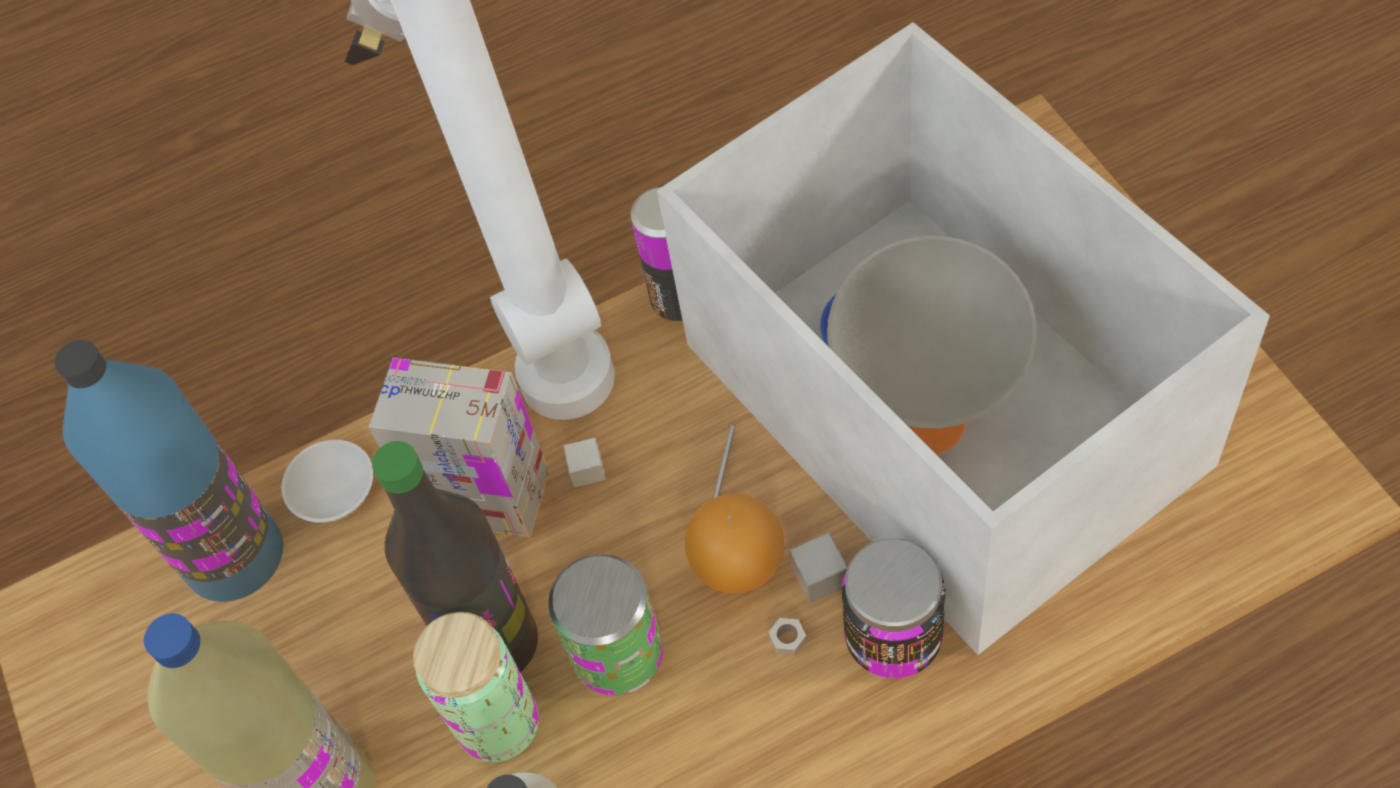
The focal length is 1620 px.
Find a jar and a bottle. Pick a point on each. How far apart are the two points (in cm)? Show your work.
Jar: at (475, 686), depth ≈ 113.8 cm
Bottle: at (167, 473), depth ≈ 118.9 cm
Offset across the image ≈ 27.5 cm
Depth offset = 118.9 − 113.8 = 5.1 cm
Total distance = √(offset across the image² + depth offset²) = √(27.5² + 5.1²) = 28.0 cm
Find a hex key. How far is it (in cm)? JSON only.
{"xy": [724, 461], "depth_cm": 137.4}
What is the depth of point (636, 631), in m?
1.20
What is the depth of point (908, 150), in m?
1.44
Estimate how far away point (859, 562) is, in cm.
120.5
